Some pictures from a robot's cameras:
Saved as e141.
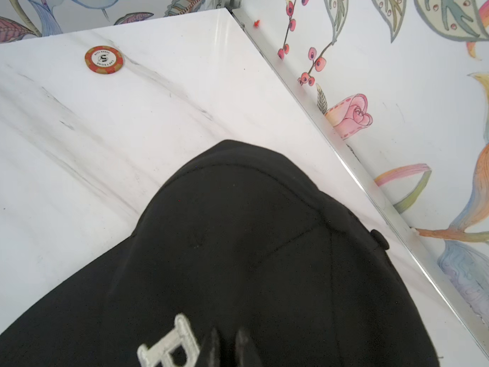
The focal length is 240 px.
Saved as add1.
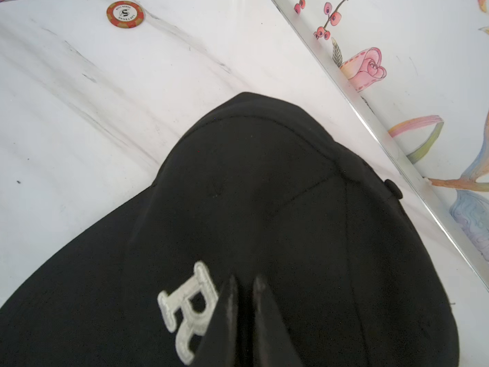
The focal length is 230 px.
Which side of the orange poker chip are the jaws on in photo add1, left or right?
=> Right
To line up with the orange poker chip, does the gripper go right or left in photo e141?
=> Left
